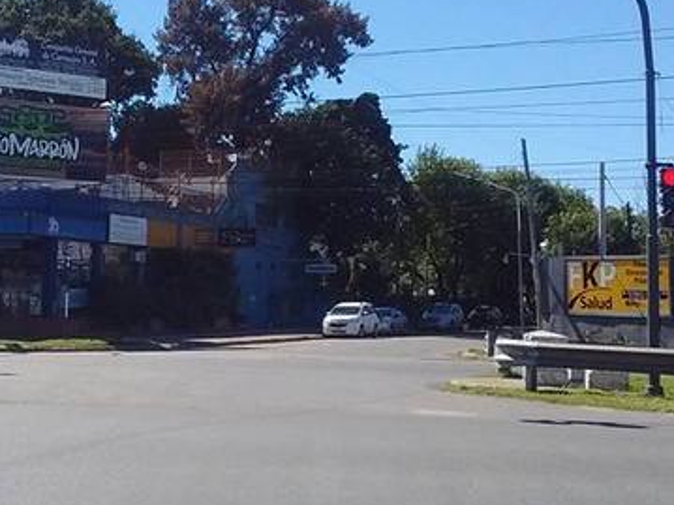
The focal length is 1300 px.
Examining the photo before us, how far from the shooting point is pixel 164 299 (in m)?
54.7

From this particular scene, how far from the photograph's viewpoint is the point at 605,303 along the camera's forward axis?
133 feet

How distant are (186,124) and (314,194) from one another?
7.84m

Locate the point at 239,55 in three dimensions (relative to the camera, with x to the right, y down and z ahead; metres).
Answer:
(-5.42, -10.94, 71.66)

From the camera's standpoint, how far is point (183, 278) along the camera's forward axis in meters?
56.4

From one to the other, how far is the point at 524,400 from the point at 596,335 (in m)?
19.2

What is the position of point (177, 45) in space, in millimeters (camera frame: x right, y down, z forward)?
(-8870, -11488, 71610)

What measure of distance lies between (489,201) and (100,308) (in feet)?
112

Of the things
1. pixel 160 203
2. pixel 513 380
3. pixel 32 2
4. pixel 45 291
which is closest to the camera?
pixel 513 380

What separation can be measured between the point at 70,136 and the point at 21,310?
24.4 feet

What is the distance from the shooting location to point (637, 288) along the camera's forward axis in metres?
40.2

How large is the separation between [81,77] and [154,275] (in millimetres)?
9173

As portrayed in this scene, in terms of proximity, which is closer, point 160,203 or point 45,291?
point 45,291

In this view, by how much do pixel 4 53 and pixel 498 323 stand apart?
32490 millimetres

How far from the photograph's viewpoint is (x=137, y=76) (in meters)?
72.5

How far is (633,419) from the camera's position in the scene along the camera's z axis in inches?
721

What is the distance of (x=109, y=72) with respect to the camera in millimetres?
70806

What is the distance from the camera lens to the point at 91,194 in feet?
165

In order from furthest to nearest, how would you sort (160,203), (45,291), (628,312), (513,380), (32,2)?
(32,2) → (160,203) → (45,291) → (628,312) → (513,380)

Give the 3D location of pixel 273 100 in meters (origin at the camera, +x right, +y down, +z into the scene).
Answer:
(-3.49, -8.32, 70.80)

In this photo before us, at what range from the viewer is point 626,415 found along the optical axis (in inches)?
744

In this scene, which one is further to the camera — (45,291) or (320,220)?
(320,220)
